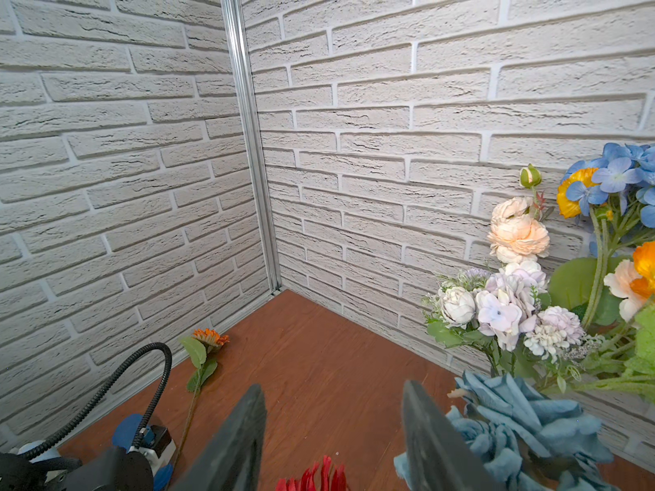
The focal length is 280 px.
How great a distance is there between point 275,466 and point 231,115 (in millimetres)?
768

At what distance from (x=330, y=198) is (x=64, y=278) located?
1.918ft

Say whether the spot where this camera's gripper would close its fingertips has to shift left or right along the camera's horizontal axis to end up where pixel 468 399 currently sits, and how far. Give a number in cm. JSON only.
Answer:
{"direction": "right", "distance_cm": 10.7}

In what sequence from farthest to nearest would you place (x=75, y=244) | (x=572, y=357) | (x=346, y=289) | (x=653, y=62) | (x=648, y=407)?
(x=346, y=289) → (x=75, y=244) → (x=648, y=407) → (x=653, y=62) → (x=572, y=357)

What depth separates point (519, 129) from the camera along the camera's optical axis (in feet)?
1.385

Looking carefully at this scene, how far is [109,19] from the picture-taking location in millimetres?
521

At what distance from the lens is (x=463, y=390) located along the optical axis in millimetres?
228

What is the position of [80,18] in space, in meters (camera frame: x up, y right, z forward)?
(0.379, -0.438, 0.491)

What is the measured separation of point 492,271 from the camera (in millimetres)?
532

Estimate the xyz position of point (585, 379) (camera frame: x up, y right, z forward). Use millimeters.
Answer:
(-153, 317, 335)

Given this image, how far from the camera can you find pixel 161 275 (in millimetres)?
712

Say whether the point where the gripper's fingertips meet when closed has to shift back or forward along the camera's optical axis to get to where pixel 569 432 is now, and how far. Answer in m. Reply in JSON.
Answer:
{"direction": "forward", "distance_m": 0.057}

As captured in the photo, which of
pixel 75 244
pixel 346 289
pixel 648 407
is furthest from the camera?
pixel 346 289

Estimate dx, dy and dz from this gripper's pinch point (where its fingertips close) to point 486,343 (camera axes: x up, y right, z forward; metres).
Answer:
(-0.071, 0.207, 0.263)

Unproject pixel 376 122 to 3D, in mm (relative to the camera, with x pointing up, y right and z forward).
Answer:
(240, 102, 569)

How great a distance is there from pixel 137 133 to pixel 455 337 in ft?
2.344

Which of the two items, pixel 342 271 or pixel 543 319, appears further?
pixel 342 271

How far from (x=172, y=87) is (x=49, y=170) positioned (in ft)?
0.940

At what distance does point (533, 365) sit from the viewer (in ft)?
0.978

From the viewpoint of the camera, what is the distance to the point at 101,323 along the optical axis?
0.637 m

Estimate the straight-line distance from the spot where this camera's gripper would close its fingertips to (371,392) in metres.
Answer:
0.580

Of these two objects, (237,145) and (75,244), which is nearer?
(75,244)

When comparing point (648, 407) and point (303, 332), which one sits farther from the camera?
point (303, 332)

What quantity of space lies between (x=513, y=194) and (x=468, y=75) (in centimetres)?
19.9

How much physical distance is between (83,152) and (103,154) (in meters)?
0.031

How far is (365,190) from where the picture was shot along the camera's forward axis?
25.53 inches

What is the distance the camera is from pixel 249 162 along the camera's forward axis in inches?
32.86
